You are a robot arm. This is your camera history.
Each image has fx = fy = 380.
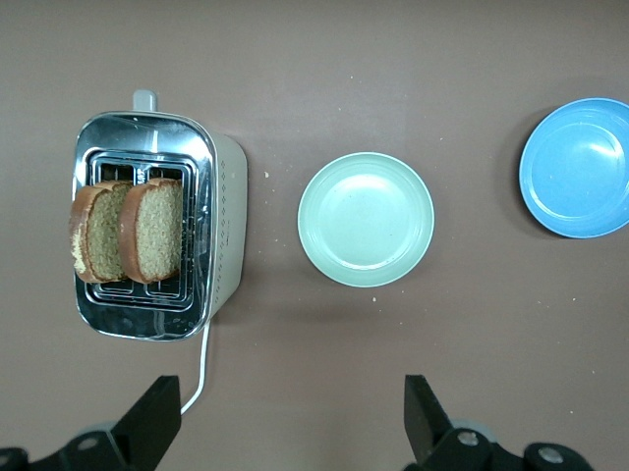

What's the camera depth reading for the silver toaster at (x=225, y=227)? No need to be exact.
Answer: 18 inches
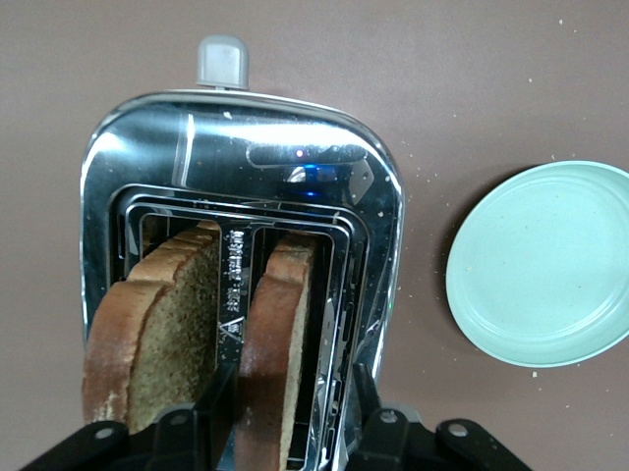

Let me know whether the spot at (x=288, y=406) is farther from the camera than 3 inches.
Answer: Yes
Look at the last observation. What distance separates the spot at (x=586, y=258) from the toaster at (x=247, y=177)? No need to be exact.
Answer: 14 inches
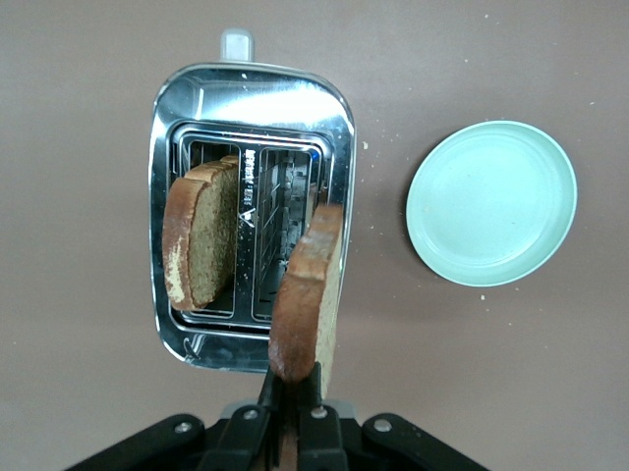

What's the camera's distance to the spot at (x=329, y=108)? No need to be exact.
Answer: 10 inches
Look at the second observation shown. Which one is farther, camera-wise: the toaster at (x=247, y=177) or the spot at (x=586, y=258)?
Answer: The spot at (x=586, y=258)
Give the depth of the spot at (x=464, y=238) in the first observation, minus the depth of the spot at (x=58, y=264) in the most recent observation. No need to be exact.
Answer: 3 inches
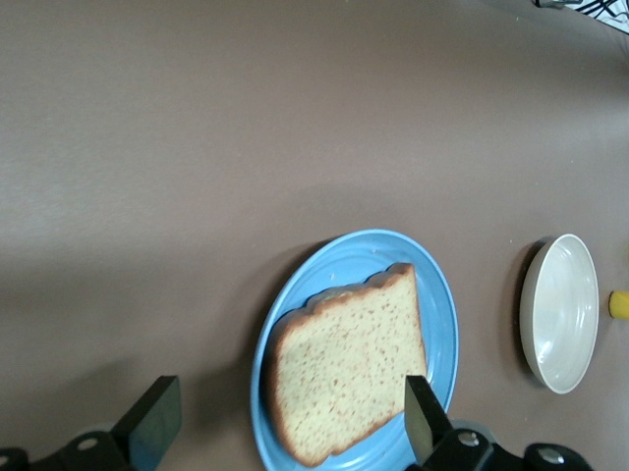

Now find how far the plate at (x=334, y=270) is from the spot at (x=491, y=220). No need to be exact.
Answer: 9 inches
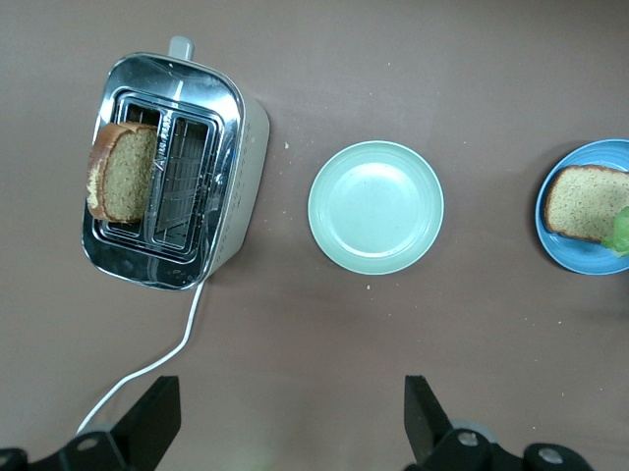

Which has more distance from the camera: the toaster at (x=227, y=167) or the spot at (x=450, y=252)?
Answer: The spot at (x=450, y=252)
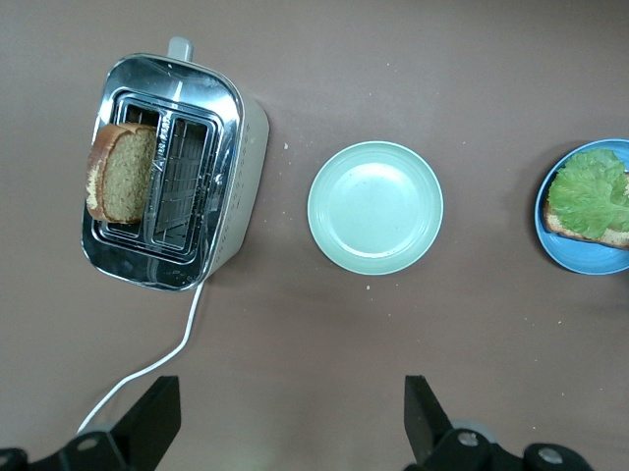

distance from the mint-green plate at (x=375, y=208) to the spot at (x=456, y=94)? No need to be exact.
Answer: 8 inches
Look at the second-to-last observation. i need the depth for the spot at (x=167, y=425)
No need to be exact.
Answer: 5 inches
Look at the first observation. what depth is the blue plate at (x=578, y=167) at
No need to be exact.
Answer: 22 inches
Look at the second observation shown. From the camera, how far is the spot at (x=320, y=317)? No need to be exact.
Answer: 7 inches
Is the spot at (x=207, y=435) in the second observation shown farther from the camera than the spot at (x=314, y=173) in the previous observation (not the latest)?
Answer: No
